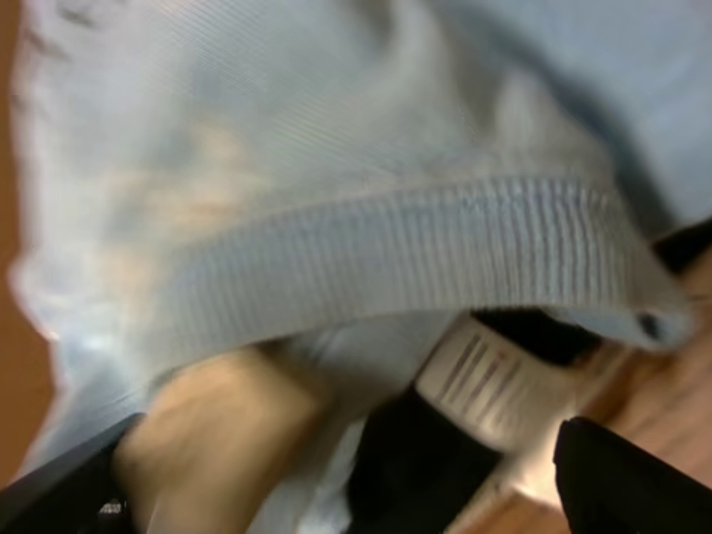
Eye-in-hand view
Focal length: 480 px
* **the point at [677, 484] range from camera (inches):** 2.6
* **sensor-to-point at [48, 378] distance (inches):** 17.3
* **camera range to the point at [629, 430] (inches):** 6.8
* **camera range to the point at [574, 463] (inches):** 3.4
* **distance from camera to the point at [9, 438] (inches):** 18.1
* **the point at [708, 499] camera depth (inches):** 2.4
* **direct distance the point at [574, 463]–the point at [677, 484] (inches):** 0.9
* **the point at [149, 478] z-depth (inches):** 3.4
